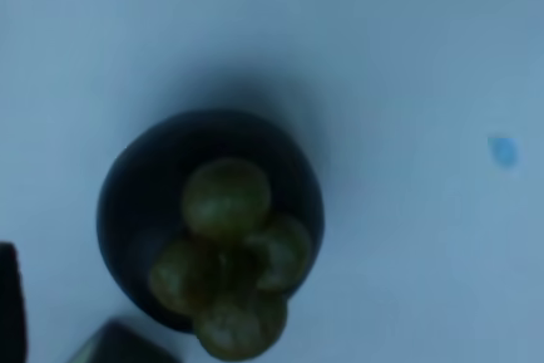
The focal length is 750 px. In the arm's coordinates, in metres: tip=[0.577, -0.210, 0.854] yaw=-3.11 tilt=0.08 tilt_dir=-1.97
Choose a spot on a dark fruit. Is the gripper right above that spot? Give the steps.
Dark fruit: pixel (227, 194)
Going straight down, the gripper lands at: (286, 56)
Error right in the image ≈ -0.017 m
Error up in the image ≈ -0.019 m
Image right, in the arm's axes = (cos(yaw), sin(yaw)) = (cos(-3.11), sin(-3.11)) = (-1.000, -0.032)
Image up, in the arm's axes = (-sin(yaw), cos(yaw)) = (0.032, -1.000)
Move = error right * image right + error up * image up = -0.017 * (-1.000, -0.032) + (-0.019) * (0.032, -1.000) = (0.016, 0.020) m
Target = tip + move = (0.577, -0.210) + (0.016, 0.020) = (0.593, -0.190) m
Length of the move = sqrt(0.016^2 + 0.020^2) = 0.026 m
Lined up (within 0.02 m)? 0.026 >= 0.02, so no
